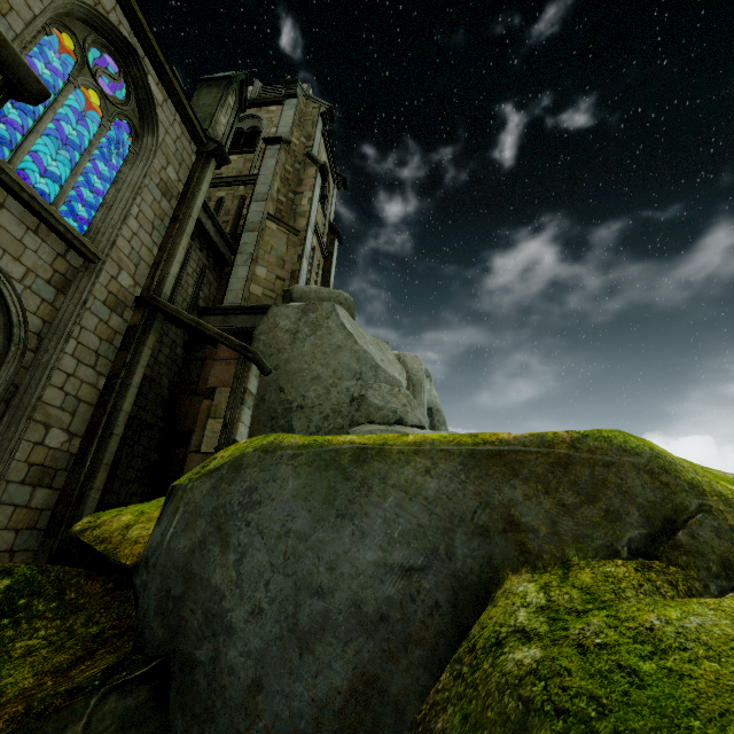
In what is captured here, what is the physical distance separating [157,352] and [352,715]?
10.6 m

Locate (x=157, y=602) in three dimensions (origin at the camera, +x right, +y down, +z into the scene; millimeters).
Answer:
(-1352, 1523, 2371)

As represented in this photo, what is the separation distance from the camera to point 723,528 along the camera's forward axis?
65.2 inches

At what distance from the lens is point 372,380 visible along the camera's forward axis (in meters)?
9.84

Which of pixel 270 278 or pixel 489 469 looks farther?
pixel 270 278

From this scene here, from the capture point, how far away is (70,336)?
751 cm

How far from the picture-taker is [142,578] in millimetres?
2594

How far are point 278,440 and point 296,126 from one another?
2015cm

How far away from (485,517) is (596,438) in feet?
2.74

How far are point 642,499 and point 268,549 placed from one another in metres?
2.10

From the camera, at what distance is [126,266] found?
9.00 meters

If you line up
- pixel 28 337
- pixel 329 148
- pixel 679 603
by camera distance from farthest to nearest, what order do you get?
1. pixel 329 148
2. pixel 28 337
3. pixel 679 603

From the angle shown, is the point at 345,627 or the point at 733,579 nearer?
the point at 733,579

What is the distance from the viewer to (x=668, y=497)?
1.82 m

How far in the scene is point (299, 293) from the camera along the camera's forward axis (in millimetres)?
12898

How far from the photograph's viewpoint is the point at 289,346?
1036cm

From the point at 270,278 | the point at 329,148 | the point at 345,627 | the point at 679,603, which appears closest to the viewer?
the point at 679,603

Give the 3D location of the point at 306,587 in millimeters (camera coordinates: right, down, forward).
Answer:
(-348, 1276, 2121)

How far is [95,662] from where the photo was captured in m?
2.60

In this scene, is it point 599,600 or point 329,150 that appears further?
point 329,150

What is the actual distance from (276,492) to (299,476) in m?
0.18

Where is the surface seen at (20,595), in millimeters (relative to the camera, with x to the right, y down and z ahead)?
(-3264, 2153, 3453)

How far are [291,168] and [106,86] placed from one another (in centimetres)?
791
